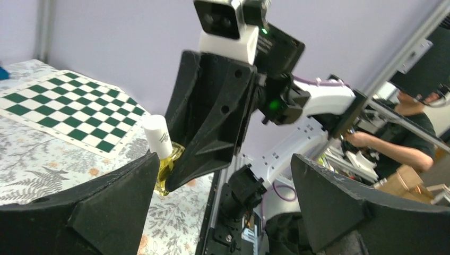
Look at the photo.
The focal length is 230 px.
Should someone who says the bottle at [169, 151] appears left of the gripper in the wrist camera view be corrected?
No
I want to add a text label beside the white cap at [158, 140] on its side away from the gripper. Should it go to the right or left of the white cap at [158, 140]?
Left
